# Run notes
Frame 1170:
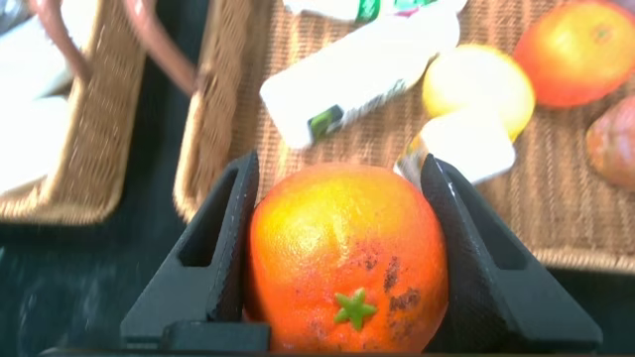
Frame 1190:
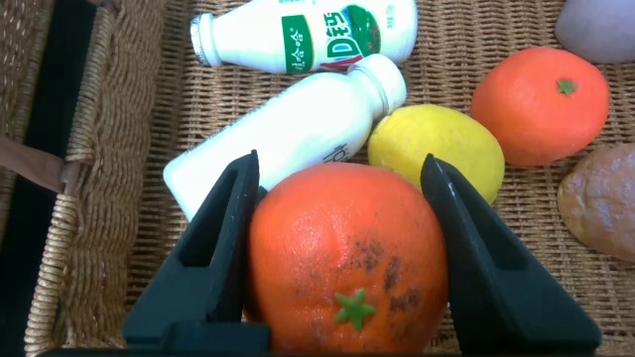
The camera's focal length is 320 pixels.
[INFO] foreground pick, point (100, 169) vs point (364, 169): Point (364, 169)
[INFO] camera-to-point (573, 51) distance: 9.9 inches
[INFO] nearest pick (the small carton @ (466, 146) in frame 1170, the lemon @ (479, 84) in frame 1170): The small carton
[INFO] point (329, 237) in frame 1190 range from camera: 3.4 inches
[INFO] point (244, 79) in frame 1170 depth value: 11.0 inches
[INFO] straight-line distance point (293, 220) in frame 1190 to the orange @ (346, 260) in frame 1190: 0.7 inches
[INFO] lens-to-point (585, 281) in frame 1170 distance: 9.4 inches
